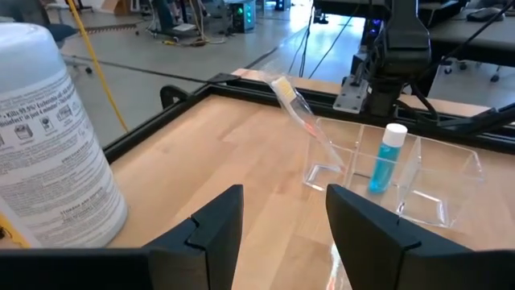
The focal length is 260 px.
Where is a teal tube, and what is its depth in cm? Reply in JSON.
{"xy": [386, 157], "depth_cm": 31.1}
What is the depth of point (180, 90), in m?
0.540
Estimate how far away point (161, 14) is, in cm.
414.3
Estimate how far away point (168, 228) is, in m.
0.304
